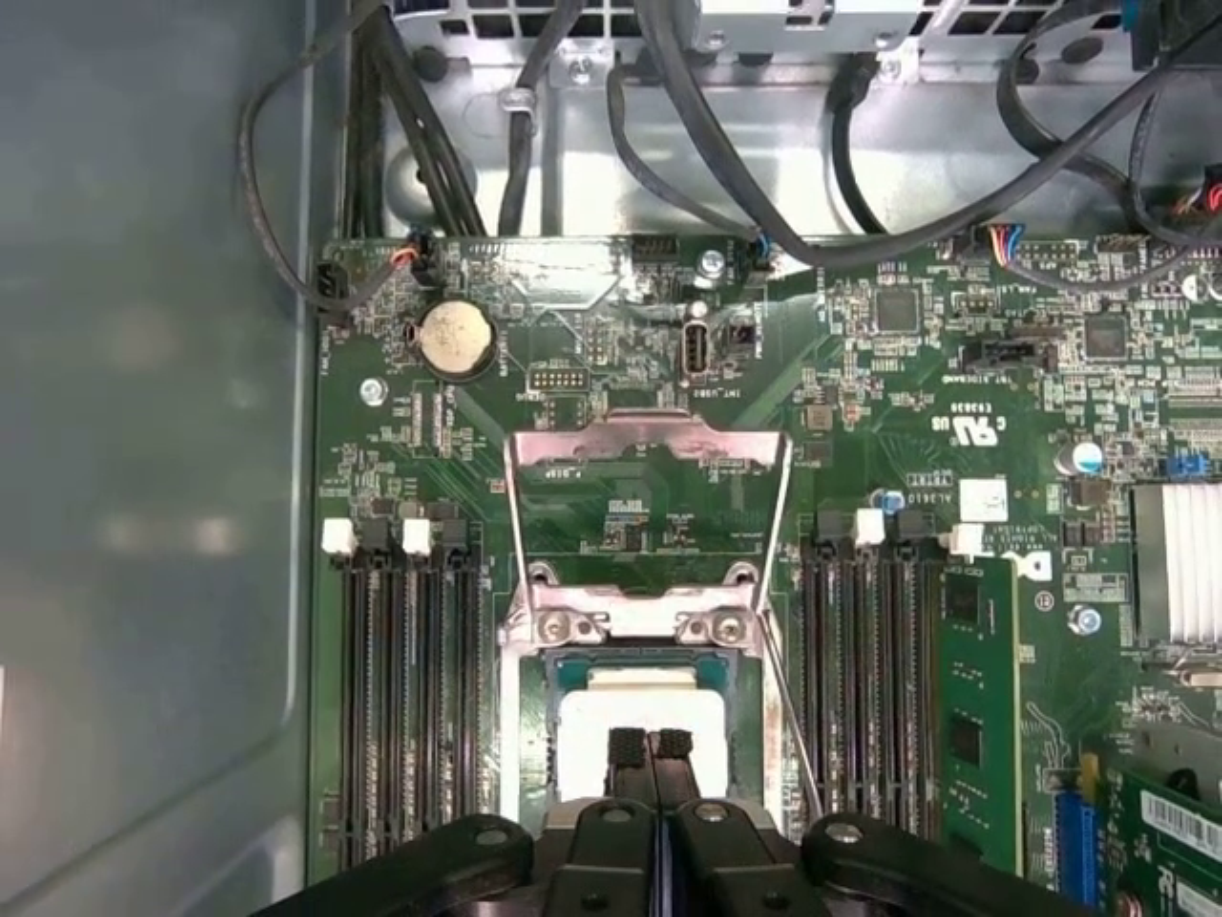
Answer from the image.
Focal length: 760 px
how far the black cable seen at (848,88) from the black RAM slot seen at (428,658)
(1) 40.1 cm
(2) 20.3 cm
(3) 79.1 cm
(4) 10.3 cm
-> (2)
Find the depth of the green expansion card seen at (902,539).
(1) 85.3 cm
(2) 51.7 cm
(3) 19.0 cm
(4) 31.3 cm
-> (3)
